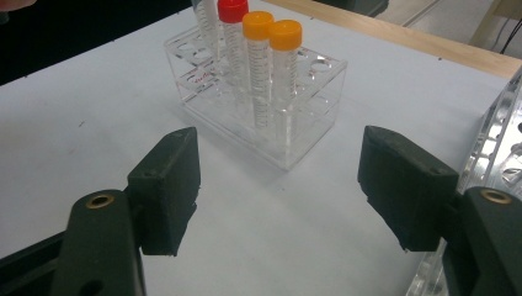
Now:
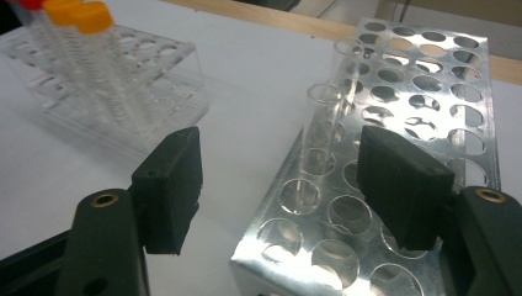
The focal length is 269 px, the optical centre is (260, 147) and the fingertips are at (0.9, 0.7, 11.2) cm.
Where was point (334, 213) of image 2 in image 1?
out of view
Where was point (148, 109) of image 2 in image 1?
[298, 121]
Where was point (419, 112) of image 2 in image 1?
out of view
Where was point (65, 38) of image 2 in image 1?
[248, 49]
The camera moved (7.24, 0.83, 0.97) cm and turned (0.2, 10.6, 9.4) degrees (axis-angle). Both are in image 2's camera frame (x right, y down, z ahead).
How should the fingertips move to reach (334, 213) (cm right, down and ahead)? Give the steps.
Match in image 1: out of view, so can't triangulate
Depth ≈ 12.0 cm
Right of the camera = (x - centre x) × depth / focal length = (334 - 260) × 12.0 / 269 = 3.3 cm
Down from the camera = (y - centre y) × depth / focal length = (213 - 147) × 12.0 / 269 = 2.9 cm
From the fingertips = (right, down, depth) - fingertips = (3.3, 2.9, 12.0) - (0.9, 0.7, 11.2) = (2.4, 2.2, 0.8) cm
Is that point where the fingertips would close? no
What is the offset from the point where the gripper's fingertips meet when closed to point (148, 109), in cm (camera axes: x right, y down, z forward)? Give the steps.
Match in image 1: (298, 121)
Lens distortion: small
Corrected for the turn = (298, 121) rotated by (-0.2, -10.6, -9.4) degrees = (244, 120)
Disparity in x = 244 - 148 = 96 px
Pixels from centre = 244 - 260 = -16 px
Depth = (focal length × move right - pixels from centre × move ahead) / disparity = (269 × 7.24 - (-16) × 0.97) / 96 = (1947.56 - (-15.52)) / 96 = 1963.08 / 96 = 20.4 cm
Right of the camera = (x - centre x) × depth / focal length = (148 - 260) × 20.4 / 269 = -8.5 cm
Down from the camera = (y - centre y) × depth / focal length = (109 - 147) × 20.4 / 269 = -2.9 cm
From the fingertips = (right, down, depth) - fingertips = (-8.5, -2.9, 20.4) - (0.9, 0.7, 11.2) = (-9.4, -3.6, 9.2) cm
Is that point where the fingertips would close? no
